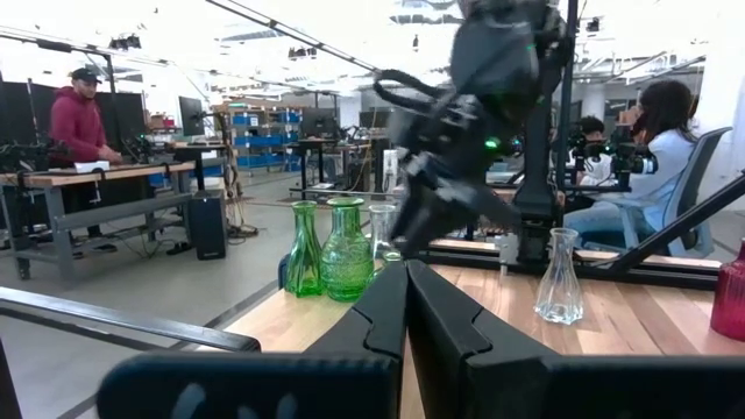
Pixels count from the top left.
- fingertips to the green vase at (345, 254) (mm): 399
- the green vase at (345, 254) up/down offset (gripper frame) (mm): 168 down
